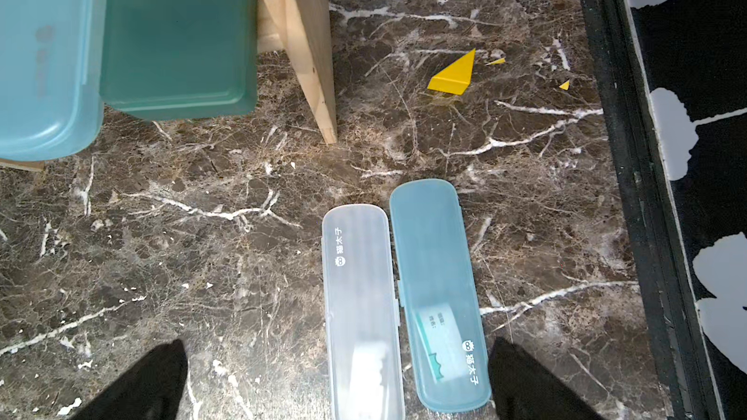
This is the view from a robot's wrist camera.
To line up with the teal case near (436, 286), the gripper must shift right.
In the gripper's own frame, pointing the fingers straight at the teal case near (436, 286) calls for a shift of 106 mm to the right and 157 mm down.
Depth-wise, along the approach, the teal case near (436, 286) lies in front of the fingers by 187 mm.
